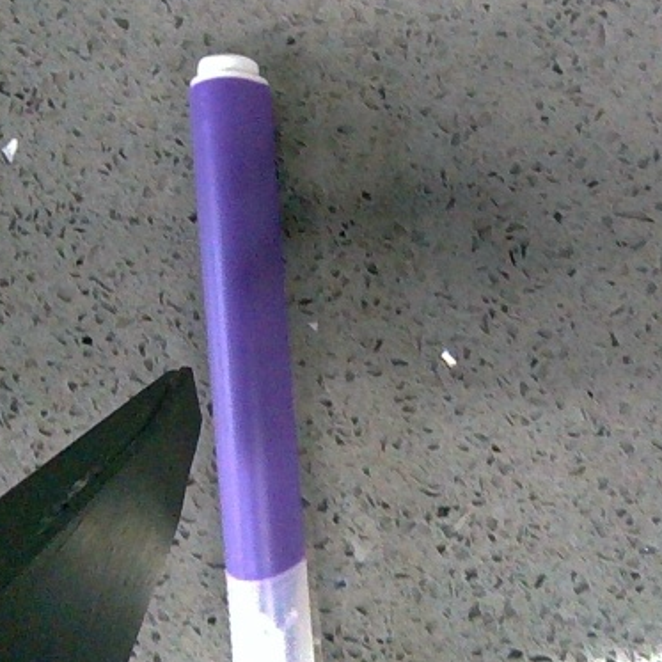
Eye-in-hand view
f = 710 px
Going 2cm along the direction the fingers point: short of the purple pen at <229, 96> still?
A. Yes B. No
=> A
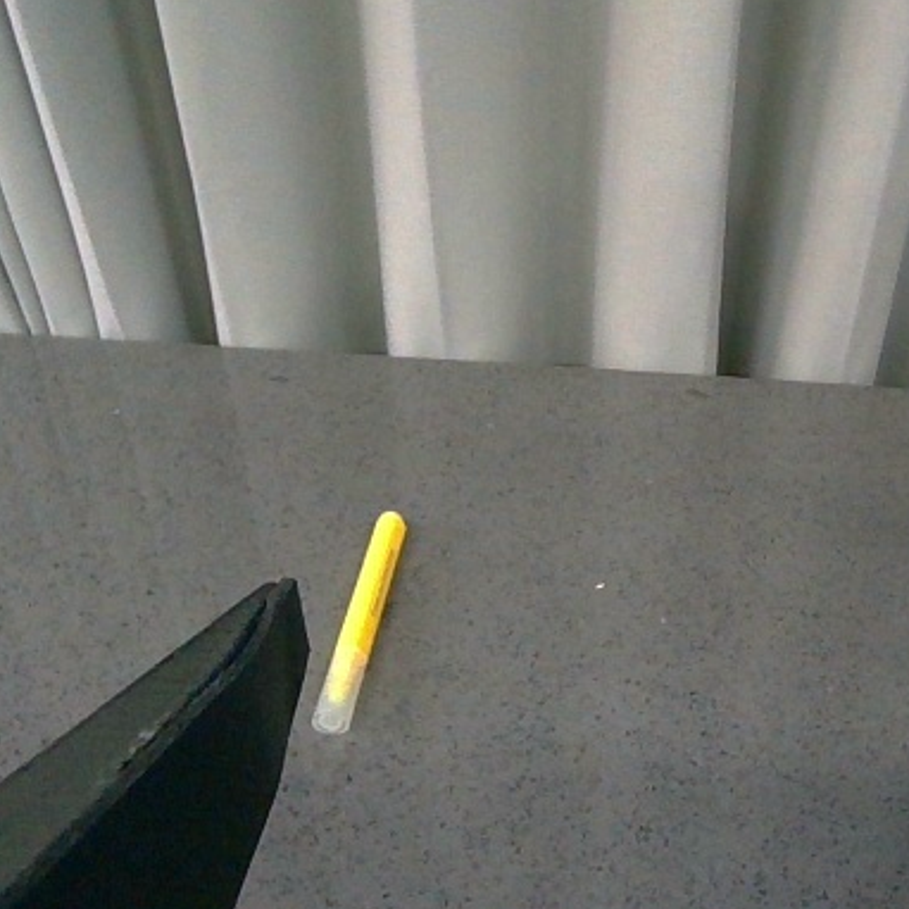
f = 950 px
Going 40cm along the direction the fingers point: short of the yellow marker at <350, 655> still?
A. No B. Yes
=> A
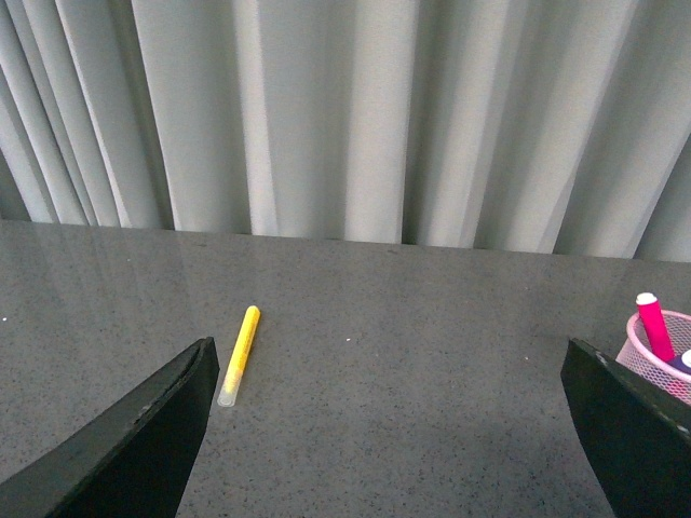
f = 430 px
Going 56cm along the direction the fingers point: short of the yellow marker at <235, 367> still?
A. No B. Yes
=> A
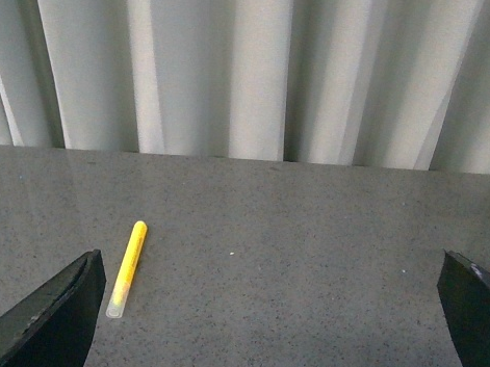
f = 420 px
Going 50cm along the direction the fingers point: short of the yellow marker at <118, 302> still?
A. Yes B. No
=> B
